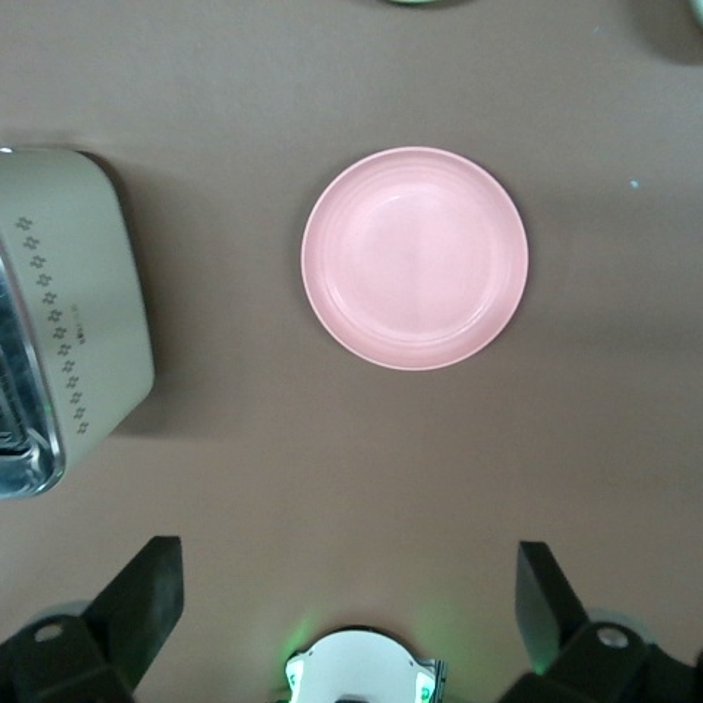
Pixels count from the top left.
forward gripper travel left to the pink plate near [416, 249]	36.4 cm.
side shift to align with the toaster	Left: 23.4 cm.
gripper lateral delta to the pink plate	Right: 3.7 cm.
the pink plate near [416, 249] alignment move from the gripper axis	Right: 3.7 cm; up: 12.9 cm.
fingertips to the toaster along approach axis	22.9 cm.
